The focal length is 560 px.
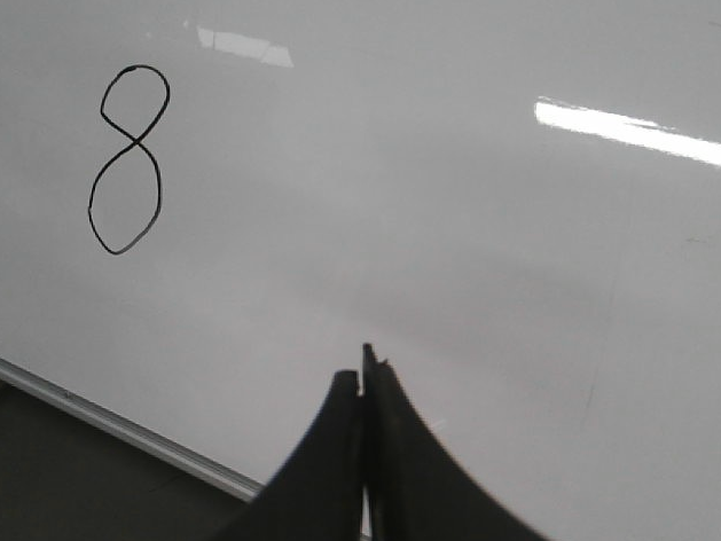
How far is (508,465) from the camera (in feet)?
1.14

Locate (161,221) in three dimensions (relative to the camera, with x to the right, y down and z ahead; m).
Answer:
(-0.141, -0.035, 0.399)

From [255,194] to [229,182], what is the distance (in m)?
0.02

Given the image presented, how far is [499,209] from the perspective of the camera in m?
0.32

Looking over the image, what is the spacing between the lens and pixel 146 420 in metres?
0.44

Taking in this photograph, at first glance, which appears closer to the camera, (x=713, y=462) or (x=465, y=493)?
(x=465, y=493)

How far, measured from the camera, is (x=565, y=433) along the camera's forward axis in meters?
0.33

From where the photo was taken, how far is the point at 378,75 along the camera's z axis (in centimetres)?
32.4

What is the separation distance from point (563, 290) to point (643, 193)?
0.06 meters

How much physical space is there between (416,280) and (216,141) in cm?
16.0

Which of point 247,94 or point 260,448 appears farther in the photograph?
point 260,448

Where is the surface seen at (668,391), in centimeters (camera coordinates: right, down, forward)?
(16.4, 6.4, 30.5)

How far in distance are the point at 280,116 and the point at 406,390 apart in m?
0.19

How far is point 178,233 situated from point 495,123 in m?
0.23

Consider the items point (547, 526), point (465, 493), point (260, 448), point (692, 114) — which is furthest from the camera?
point (260, 448)

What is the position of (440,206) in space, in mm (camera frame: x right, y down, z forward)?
(47, -37, 327)

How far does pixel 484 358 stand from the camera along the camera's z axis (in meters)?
0.34

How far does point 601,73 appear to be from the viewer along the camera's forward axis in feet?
0.94

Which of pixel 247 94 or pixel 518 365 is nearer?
pixel 518 365

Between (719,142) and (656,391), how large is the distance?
131 mm

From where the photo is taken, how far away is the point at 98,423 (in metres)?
0.46

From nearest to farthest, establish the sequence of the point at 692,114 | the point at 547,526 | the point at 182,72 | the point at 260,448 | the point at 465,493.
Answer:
the point at 465,493
the point at 692,114
the point at 547,526
the point at 182,72
the point at 260,448

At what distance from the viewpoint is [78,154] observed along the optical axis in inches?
16.23
